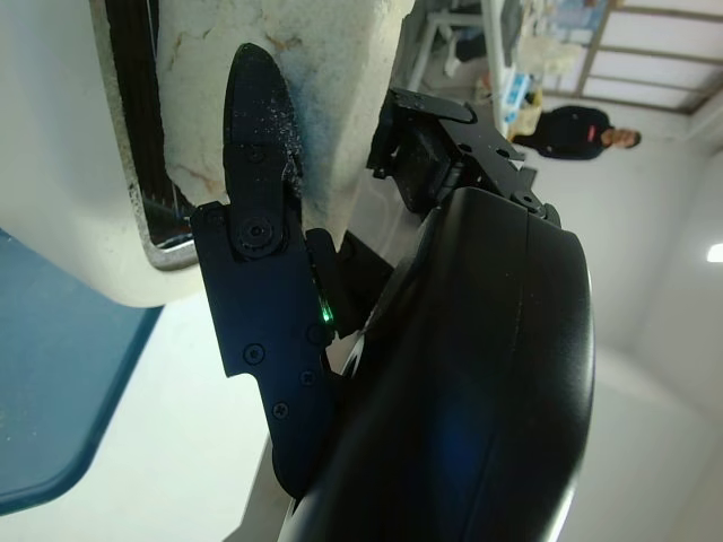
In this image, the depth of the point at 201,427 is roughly 48.8 centimeters.
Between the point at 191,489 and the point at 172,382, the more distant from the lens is the point at 191,489.
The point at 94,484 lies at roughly 35.7 centimeters from the camera.
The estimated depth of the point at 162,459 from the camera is 43.7 centimeters.
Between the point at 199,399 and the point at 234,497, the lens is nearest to the point at 199,399.
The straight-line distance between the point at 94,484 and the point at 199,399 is 14.0 centimeters.
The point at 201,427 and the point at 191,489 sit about 10.7 centimeters from each other.
